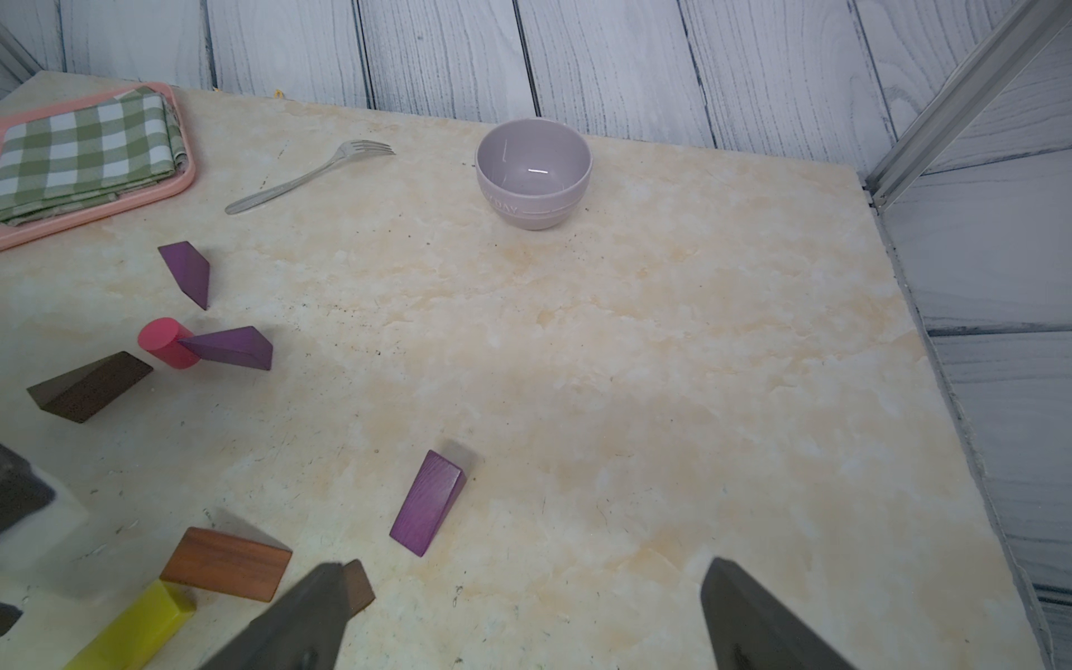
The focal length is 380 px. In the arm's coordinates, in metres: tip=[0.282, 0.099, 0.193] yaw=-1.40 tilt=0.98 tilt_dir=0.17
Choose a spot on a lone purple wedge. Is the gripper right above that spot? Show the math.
Lone purple wedge: at (430, 501)
Spot straight below the gripper: (528, 580)
Gap right in the picture ≈ -0.069 m
Gap up in the picture ≈ 0.044 m
Picture right, in the arm's axes = (cos(yaw), sin(yaw)) = (cos(-1.40), sin(-1.40)) = (0.170, -0.985)
Picture up, in the arm's axes = (-sin(yaw), cos(yaw)) = (0.985, 0.170)
Move = gap right × picture right + gap up × picture up = -0.069 × (0.170, -0.985) + 0.044 × (0.985, 0.170) = (0.032, 0.075) m
Target = tip + move = (0.282, 0.099) + (0.032, 0.075) = (0.314, 0.174) m
Length of the move = √(0.032² + 0.075²) = 0.082 m
Lined up (within 0.02 m)? 0.082 ≥ 0.02, so no
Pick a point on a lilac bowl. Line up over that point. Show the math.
Lilac bowl: at (533, 175)
Spot straight below the gripper: (528, 580)
Gap right in the picture ≈ 0.001 m
Gap up in the picture ≈ 0.355 m
Picture right, in the arm's axes = (cos(yaw), sin(yaw)) = (cos(-1.40), sin(-1.40)) = (0.170, -0.985)
Picture up, in the arm's axes = (-sin(yaw), cos(yaw)) = (0.985, 0.170)
Move = gap right × picture right + gap up × picture up = 0.001 × (0.170, -0.985) + 0.355 × (0.985, 0.170) = (0.350, 0.059) m
Target = tip + move = (0.282, 0.099) + (0.350, 0.059) = (0.632, 0.158) m
Length of the move = √(0.350² + 0.059²) = 0.355 m
Lined up to begin with (within 0.02 m)? 0.355 ≥ 0.02, so no
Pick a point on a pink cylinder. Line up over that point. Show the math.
Pink cylinder: at (165, 342)
Spot straight below the gripper: (528, 580)
Gap right in the picture ≈ -0.291 m
Gap up in the picture ≈ 0.152 m
Picture right, in the arm's axes = (cos(yaw), sin(yaw)) = (cos(-1.40), sin(-1.40)) = (0.170, -0.985)
Picture up, in the arm's axes = (-sin(yaw), cos(yaw)) = (0.985, 0.170)
Move = gap right × picture right + gap up × picture up = -0.291 × (0.170, -0.985) + 0.152 × (0.985, 0.170) = (0.100, 0.312) m
Target = tip + move = (0.282, 0.099) + (0.100, 0.312) = (0.382, 0.411) m
Length of the move = √(0.100² + 0.312²) = 0.328 m
Lined up to begin with (within 0.02 m)? 0.328 ≥ 0.02, so no
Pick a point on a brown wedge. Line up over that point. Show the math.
Brown wedge: at (86, 386)
Spot straight below the gripper: (528, 580)
Gap right in the picture ≈ -0.339 m
Gap up in the picture ≈ 0.117 m
Picture right, in the arm's axes = (cos(yaw), sin(yaw)) = (cos(-1.40), sin(-1.40)) = (0.170, -0.985)
Picture up, in the arm's axes = (-sin(yaw), cos(yaw)) = (0.985, 0.170)
Move = gap right × picture right + gap up × picture up = -0.339 × (0.170, -0.985) + 0.117 × (0.985, 0.170) = (0.058, 0.354) m
Target = tip + move = (0.282, 0.099) + (0.058, 0.354) = (0.340, 0.453) m
Length of the move = √(0.058² + 0.354²) = 0.359 m
Lined up to begin with (within 0.02 m)? 0.359 ≥ 0.02, so no
